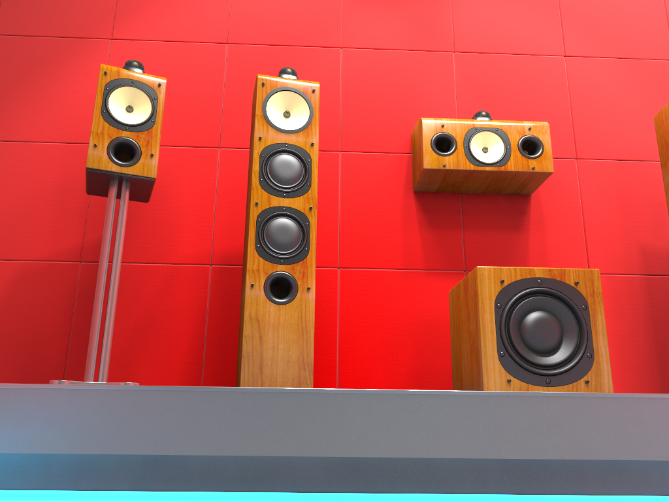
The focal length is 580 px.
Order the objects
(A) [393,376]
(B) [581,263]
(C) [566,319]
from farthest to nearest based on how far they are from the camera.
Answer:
(B) [581,263], (A) [393,376], (C) [566,319]

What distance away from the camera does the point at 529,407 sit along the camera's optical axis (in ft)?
4.54

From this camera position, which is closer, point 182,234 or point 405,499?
point 405,499

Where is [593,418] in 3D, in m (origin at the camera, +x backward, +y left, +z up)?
(-1.38, -0.62, -0.40)

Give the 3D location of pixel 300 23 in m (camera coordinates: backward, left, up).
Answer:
(-2.58, 0.15, 1.01)

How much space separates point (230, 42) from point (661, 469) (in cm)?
223

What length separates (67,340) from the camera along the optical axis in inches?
84.8

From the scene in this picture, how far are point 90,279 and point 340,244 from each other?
0.97 metres

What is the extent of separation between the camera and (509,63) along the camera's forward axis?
8.42 ft

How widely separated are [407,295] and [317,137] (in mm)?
759

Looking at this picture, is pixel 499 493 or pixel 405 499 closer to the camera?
pixel 405 499

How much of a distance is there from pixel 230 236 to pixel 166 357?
52cm

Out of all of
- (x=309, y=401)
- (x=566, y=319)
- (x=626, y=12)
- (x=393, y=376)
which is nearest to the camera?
(x=309, y=401)

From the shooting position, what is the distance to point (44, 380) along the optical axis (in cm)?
211

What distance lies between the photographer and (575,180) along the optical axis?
7.95ft

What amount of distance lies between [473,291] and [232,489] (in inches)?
33.6

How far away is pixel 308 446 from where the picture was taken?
1339 millimetres

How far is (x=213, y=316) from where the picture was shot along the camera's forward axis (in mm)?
2203

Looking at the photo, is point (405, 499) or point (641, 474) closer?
point (405, 499)

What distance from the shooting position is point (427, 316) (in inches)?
88.0

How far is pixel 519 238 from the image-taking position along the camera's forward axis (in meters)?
2.34

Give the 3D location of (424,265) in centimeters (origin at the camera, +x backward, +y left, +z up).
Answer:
(-229, -36, -6)

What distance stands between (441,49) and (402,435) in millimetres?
1826
